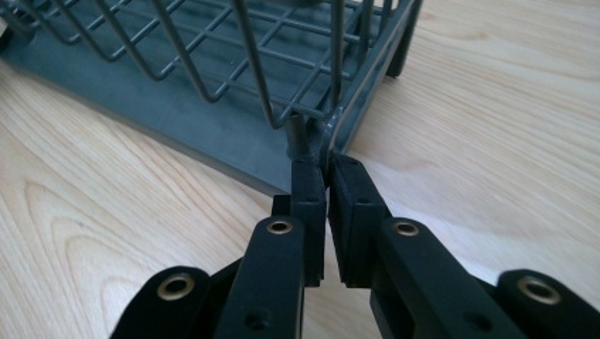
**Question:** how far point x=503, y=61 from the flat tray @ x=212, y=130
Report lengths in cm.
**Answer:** 15.8cm.

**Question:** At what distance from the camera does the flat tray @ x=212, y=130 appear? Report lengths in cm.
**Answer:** 13.5cm.

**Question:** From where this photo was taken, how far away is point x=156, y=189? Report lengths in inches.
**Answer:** 5.7in.

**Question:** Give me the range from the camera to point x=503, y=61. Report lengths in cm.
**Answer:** 16.7cm.

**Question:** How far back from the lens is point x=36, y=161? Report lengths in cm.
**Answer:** 16.0cm.

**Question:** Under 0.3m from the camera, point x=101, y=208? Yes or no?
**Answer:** Yes.

